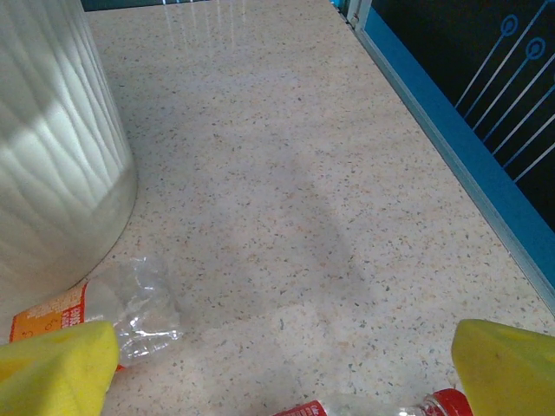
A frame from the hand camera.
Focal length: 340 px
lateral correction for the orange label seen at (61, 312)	left
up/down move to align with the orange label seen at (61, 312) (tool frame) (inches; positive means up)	-2.4
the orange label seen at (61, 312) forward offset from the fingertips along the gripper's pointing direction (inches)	2.9
